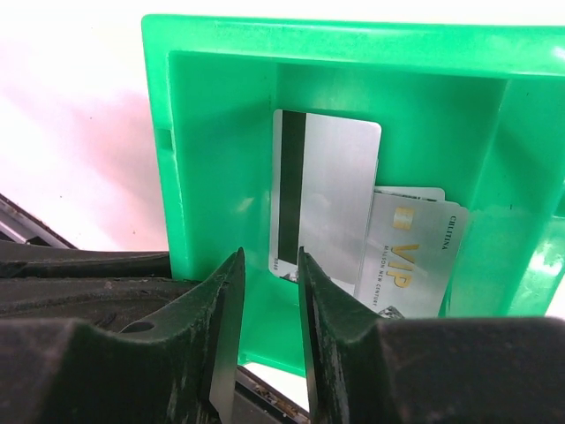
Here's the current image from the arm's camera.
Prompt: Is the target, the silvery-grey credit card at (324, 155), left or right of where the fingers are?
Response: right

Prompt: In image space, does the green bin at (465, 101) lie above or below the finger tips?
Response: Above.

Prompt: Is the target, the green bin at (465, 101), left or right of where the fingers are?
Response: right

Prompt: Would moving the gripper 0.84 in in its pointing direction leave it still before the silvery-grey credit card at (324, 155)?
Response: Yes.

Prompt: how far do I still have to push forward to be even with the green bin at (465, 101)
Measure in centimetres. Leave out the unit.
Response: 4.5

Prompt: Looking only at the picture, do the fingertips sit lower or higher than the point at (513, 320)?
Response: Higher.

